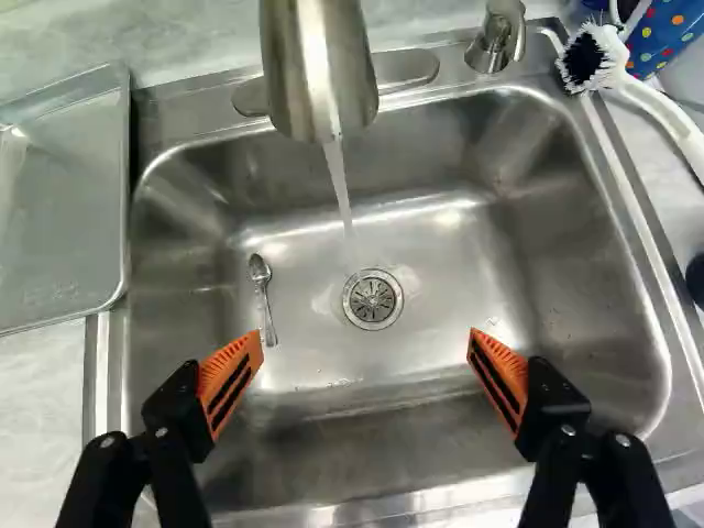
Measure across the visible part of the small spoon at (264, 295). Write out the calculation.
Actual size ≈ 17.3 cm
Edge pixels: (256, 253), (274, 345)
Apparent size = √((274 − 256)² + (345 − 253)²) = 94 px
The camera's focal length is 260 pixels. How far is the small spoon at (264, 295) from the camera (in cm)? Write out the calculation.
Depth = focal length × actual size ÷ apparent size = 260 × 17.3 ÷ 94 = 47.9 cm
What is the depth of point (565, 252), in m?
0.352
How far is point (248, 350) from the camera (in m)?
0.164
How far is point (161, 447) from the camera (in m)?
0.098
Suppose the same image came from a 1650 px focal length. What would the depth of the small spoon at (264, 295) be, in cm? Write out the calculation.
Depth = focal length × actual size ÷ apparent size = 1650 × 17.3 ÷ 94 = 303.7 cm
